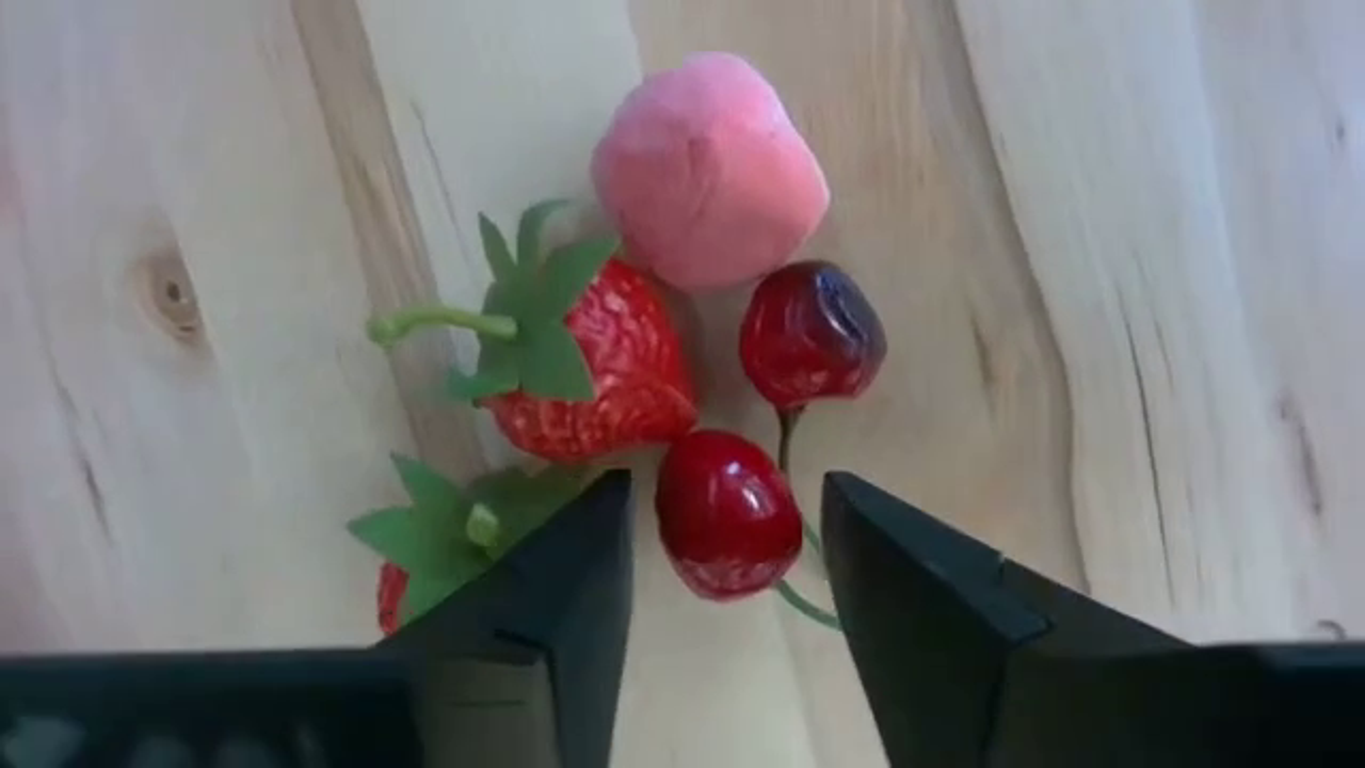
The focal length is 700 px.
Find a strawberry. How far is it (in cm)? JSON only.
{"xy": [581, 382], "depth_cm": 9.0}
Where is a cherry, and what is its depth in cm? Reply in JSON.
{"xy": [728, 510], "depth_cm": 10.1}
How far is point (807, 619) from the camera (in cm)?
12.5
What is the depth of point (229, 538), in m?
0.129
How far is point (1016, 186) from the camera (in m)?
0.114
